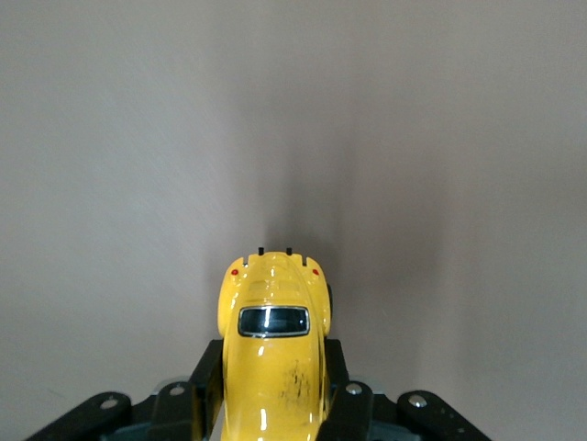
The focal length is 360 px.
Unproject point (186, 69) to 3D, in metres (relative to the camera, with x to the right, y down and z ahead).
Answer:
(-0.064, -0.090, 0.206)

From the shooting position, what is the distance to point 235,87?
210mm

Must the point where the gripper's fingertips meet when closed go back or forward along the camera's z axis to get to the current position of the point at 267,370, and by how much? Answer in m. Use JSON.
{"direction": "back", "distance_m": 0.038}

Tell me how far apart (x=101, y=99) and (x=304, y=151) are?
121 millimetres

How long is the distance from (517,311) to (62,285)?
0.975 ft

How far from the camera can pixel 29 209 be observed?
0.663ft

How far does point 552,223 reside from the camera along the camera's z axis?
24.5cm

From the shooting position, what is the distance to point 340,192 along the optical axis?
22.4 cm

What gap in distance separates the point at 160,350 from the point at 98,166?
4.58 inches

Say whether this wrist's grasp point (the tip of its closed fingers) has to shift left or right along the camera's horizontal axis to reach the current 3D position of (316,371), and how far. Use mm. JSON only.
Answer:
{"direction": "right", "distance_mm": 18}

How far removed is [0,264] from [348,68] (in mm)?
235

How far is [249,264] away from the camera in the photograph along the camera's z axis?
0.15m

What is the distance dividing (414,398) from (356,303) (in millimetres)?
124

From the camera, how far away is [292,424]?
0.12 m

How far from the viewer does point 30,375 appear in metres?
0.21

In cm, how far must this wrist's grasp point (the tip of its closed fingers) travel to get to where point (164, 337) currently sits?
9.0

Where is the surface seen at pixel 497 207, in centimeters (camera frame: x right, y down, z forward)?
(13.6, -1.2, 23.8)

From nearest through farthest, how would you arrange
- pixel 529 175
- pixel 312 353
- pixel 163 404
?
pixel 163 404 → pixel 312 353 → pixel 529 175

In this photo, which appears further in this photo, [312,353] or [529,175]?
[529,175]

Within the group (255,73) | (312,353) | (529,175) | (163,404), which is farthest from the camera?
(529,175)

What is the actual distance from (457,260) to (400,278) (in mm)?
41

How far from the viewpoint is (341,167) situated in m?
0.22

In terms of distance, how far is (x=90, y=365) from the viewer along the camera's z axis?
214mm

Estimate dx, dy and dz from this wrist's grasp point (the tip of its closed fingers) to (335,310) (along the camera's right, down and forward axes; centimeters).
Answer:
(3.6, -0.6, 6.6)

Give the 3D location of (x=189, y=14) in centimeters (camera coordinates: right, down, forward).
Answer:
(-6.2, -12.1, 20.3)

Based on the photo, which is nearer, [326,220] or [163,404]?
[163,404]

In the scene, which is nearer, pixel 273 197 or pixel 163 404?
pixel 163 404
